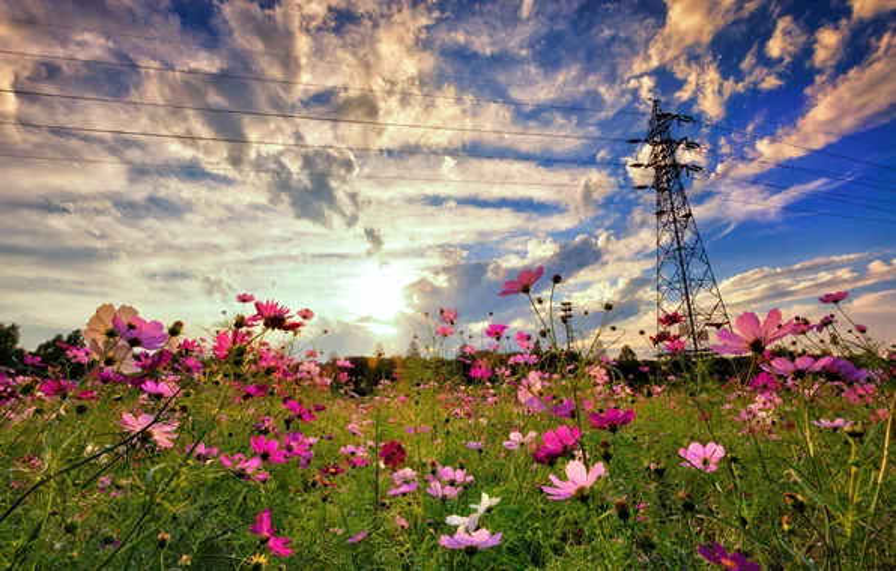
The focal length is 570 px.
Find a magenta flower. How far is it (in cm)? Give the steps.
Position in the image: (752, 334)
Opposite edges: (713, 347), (793, 320)
Size in the image = √((793 − 713)² + (347 − 320)²) = 84 px
Physical size ≈ 7.2 cm
Depth = focal length × physical size ÷ size in the image = 570 × 7.2 ÷ 84 = 48.9 cm
